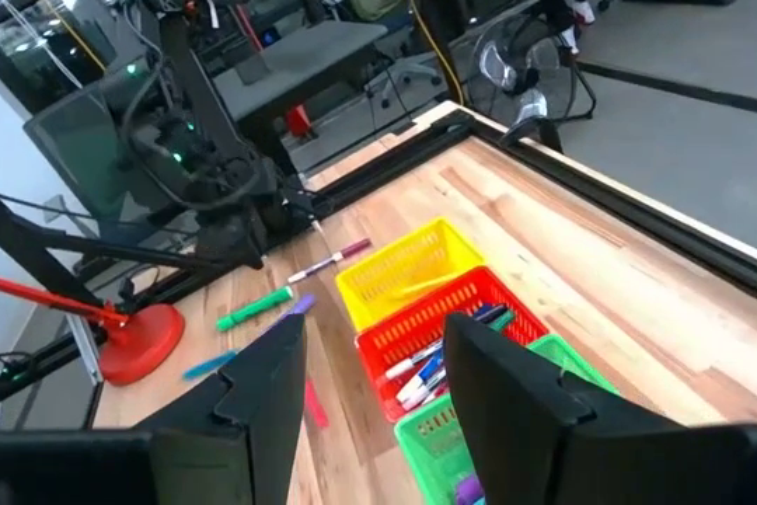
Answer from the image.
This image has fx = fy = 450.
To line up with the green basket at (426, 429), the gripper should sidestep right.
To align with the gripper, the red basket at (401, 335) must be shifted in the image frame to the left.
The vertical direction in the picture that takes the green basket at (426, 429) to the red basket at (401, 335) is up.
